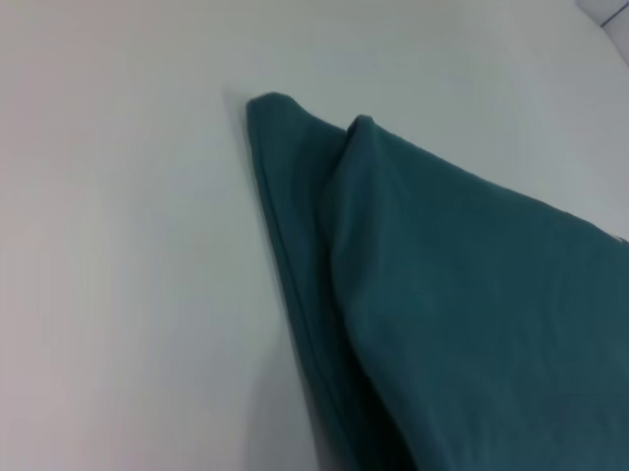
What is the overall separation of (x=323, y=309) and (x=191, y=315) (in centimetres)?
5.9

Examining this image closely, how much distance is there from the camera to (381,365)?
0.242 metres

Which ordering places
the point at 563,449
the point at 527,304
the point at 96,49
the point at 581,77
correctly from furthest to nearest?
1. the point at 581,77
2. the point at 527,304
3. the point at 563,449
4. the point at 96,49

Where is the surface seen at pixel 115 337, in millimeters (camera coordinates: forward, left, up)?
(184, 59, -30)

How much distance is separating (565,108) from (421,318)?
1.586 ft

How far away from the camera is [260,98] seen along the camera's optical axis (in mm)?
289

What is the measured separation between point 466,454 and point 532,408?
6.6 cm

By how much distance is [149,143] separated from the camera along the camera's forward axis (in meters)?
0.237

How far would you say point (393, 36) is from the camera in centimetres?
45.9

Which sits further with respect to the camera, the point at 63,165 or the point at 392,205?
the point at 392,205

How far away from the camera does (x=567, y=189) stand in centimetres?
51.5

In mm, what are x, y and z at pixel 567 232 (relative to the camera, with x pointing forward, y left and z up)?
(446, -192, 6)

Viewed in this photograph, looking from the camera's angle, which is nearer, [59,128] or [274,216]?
[59,128]

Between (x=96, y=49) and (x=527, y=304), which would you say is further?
(x=527, y=304)

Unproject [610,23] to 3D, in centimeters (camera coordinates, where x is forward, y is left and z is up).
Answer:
(111.7, -56.0, 40.2)

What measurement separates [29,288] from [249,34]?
8.05 inches

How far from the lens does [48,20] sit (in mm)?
240

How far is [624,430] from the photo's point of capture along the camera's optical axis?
1.129 feet

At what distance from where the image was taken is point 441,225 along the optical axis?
33.7 centimetres

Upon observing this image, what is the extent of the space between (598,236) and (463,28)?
240mm

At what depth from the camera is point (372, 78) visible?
395 mm

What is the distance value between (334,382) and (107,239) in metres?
0.096

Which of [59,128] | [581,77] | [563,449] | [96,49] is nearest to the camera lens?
[59,128]
